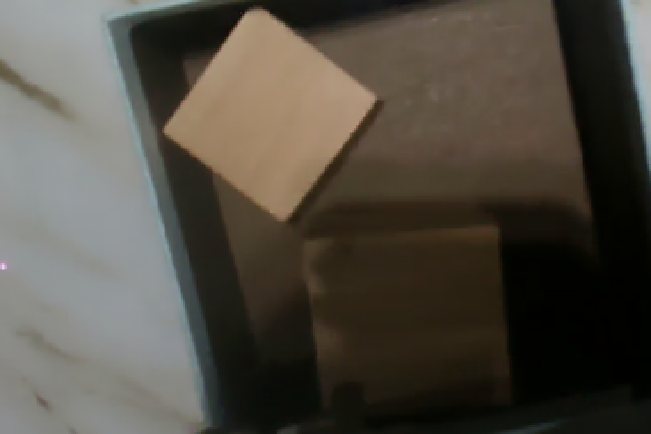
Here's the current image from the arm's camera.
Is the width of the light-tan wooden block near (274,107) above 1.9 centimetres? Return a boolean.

true

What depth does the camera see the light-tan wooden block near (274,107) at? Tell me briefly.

The light-tan wooden block near (274,107) lies at roughly 24.9 centimetres from the camera.

